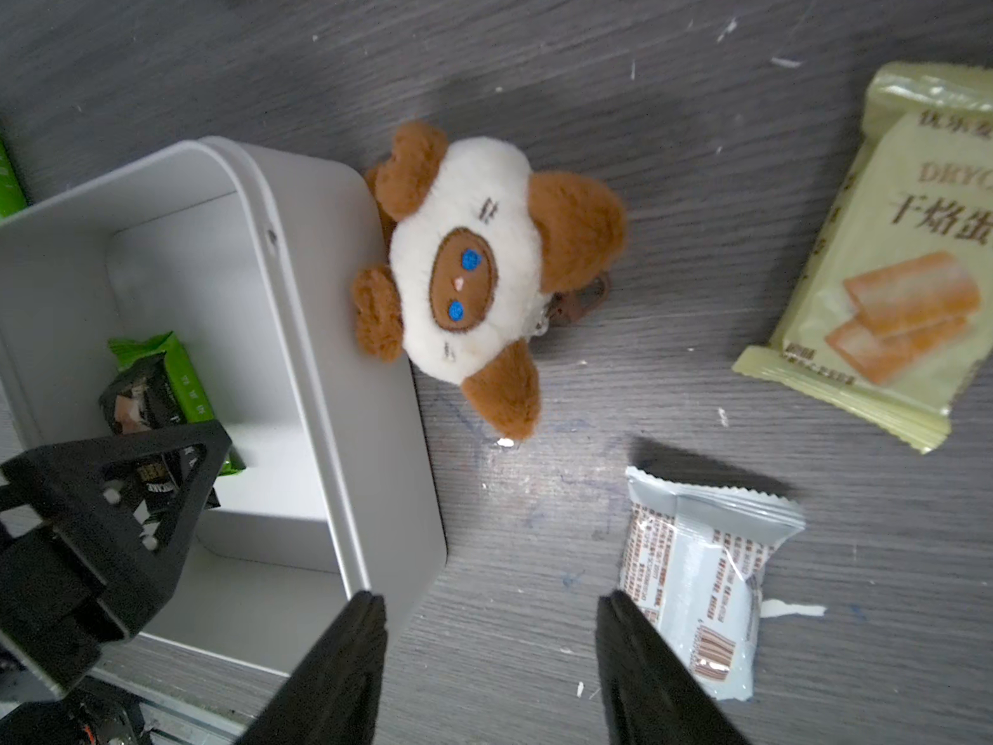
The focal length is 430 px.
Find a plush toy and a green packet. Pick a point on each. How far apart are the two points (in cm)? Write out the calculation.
Plush toy: at (501, 235), depth ~ 12.1 cm
Green packet: at (987, 159), depth ~ 9.9 cm
Gap across the image ~ 11.3 cm
Depth gap = 12.1 - 9.9 = 2.2 cm
Total distance = sqrt(gap across the image**2 + depth gap**2) = sqrt(11.3**2 + 2.2**2) = 11.5 cm
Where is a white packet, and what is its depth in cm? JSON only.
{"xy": [704, 537], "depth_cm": 14.2}
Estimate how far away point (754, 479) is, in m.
0.148
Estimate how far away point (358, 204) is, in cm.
15.1
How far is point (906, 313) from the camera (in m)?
0.110
